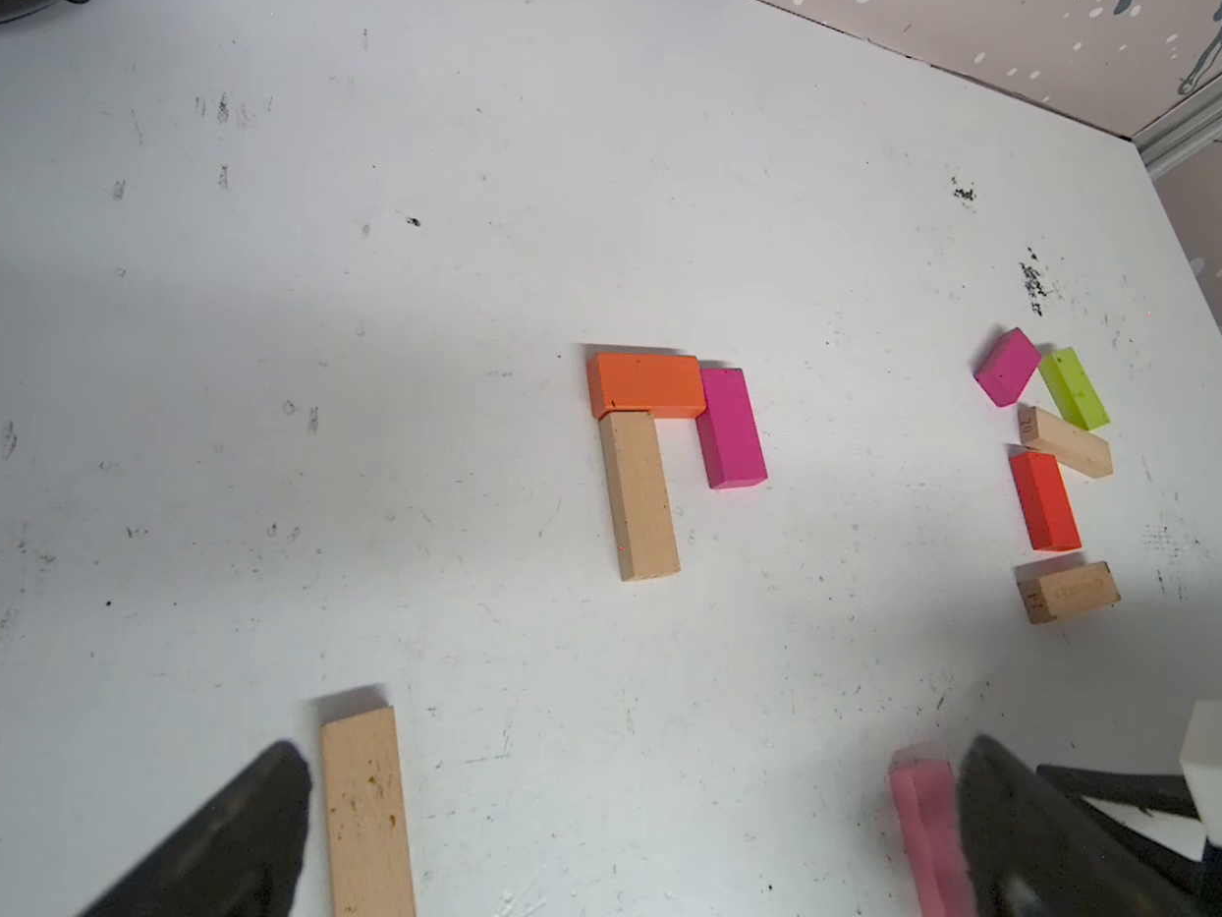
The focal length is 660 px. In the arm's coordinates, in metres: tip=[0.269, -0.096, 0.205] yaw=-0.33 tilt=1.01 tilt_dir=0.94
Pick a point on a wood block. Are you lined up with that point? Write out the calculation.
Wood block: at (373, 899)
Going straight down, the gripper lands at: (415, 760)
Gap right in the image ≈ -0.010 m
Gap up in the image ≈ -0.038 m
Image right, in the arm's axes = (cos(yaw), sin(yaw)) = (cos(-0.33), sin(-0.33)) = (0.946, -0.324)
Image up, in the arm's axes = (-sin(yaw), cos(yaw)) = (0.324, 0.946)
Move = gap right * image right + gap up * image up = -0.010 * (0.946, -0.324) + (-0.038) * (0.324, 0.946) = (-0.022, -0.033) m
Target = tip + move = (0.269, -0.096) + (-0.022, -0.033) = (0.247, -0.129) m
Length of the move = sqrt((-0.022)^2 + (-0.033)^2) = 0.040 m
Lined up (within 0.02 m)? 0.040 >= 0.02, so no
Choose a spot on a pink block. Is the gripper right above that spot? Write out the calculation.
Pink block: at (727, 424)
Going straight down, the gripper lands at: (415, 760)
Gap right in the image ≈ 0.137 m
Gap up in the image ≈ 0.147 m
Image right, in the arm's axes = (cos(yaw), sin(yaw)) = (cos(-0.33), sin(-0.33)) = (0.946, -0.324)
Image up, in the arm's axes = (-sin(yaw), cos(yaw)) = (0.324, 0.946)
Move = gap right * image right + gap up * image up = 0.137 * (0.946, -0.324) + 0.147 * (0.324, 0.946) = (0.177, 0.095) m
Target = tip + move = (0.269, -0.096) + (0.177, 0.095) = (0.446, -0.001) m
Length of the move = sqrt(0.177^2 + 0.095^2) = 0.201 m
Lined up (within 0.02 m)? 0.201 >= 0.02, so no
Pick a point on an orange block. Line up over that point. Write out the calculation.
Orange block: at (655, 383)
Going straight down, the gripper lands at: (415, 760)
Gap right in the image ≈ 0.095 m
Gap up in the image ≈ 0.161 m
Image right, in the arm's axes = (cos(yaw), sin(yaw)) = (cos(-0.33), sin(-0.33)) = (0.946, -0.324)
Image up, in the arm's axes = (-sin(yaw), cos(yaw)) = (0.324, 0.946)
Move = gap right * image right + gap up * image up = 0.095 * (0.946, -0.324) + 0.161 * (0.324, 0.946) = (0.142, 0.122) m
Target = tip + move = (0.269, -0.096) + (0.142, 0.122) = (0.411, 0.026) m
Length of the move = sqrt(0.142^2 + 0.122^2) = 0.187 m
Already lined up (within 0.02 m)? 0.187 >= 0.02, so no
